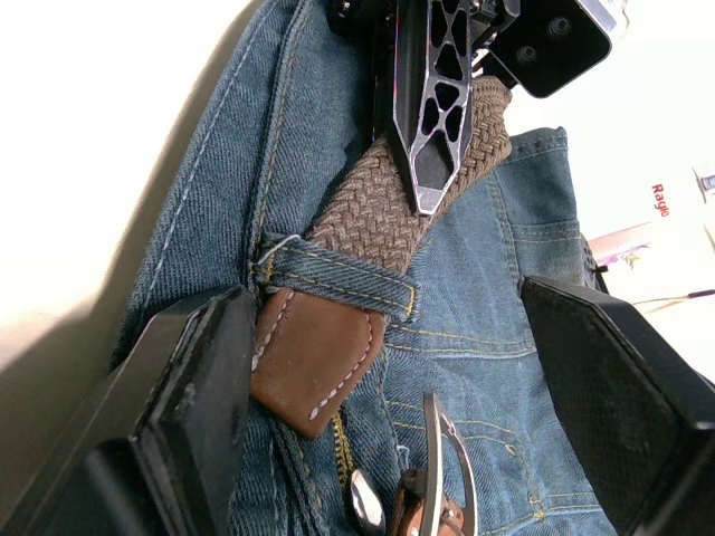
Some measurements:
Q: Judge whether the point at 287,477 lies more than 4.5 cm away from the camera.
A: yes
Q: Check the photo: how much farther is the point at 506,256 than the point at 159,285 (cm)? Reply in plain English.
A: 22.1 cm more distance.
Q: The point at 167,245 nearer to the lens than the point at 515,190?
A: yes
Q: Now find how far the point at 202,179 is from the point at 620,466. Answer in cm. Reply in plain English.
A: They're about 10.1 cm apart.
